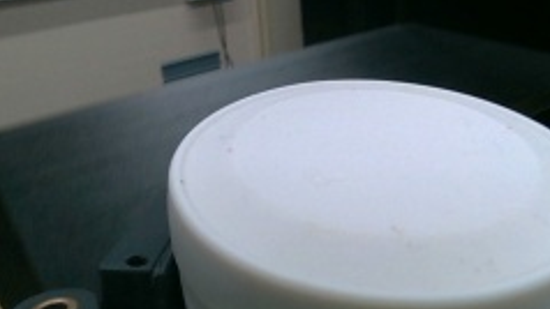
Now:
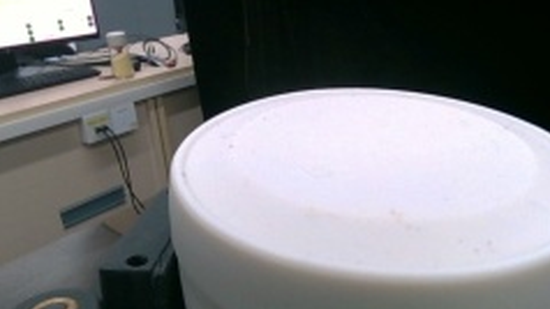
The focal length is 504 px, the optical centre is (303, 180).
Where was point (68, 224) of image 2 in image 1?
[167, 79]
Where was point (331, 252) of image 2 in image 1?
moved
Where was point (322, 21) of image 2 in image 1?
out of view
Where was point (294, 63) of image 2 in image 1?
out of view
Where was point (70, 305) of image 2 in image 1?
on the gripper
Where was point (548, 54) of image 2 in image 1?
out of view
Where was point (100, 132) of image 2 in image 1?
out of view
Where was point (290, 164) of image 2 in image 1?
moved
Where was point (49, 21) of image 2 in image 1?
out of view
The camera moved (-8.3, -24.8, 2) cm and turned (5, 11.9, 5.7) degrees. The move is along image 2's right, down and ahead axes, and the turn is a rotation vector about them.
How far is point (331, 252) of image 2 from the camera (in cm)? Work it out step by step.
In image 1: it moved, so can't triangulate
Depth by eye ≈ 5.5 cm
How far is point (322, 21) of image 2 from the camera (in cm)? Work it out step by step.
In image 1: out of view, so can't triangulate
Depth by eye ≈ 139.2 cm
